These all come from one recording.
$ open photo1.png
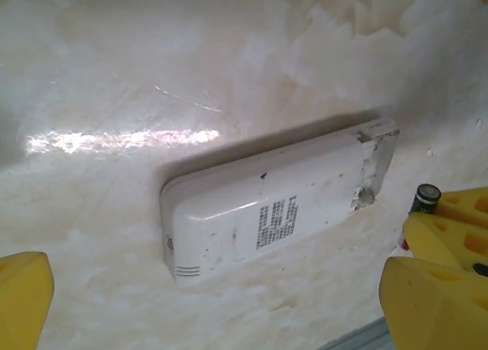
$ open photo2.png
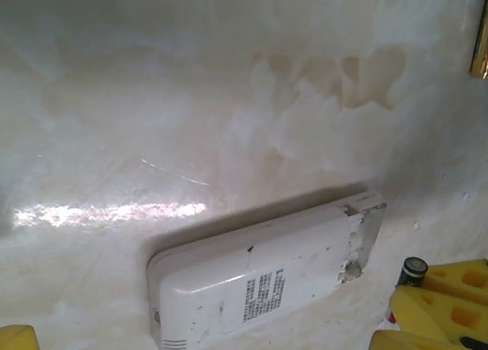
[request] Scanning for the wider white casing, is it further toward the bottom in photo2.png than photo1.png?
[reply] yes
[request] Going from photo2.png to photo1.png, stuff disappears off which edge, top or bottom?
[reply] top
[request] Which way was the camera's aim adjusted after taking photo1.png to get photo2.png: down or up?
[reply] up
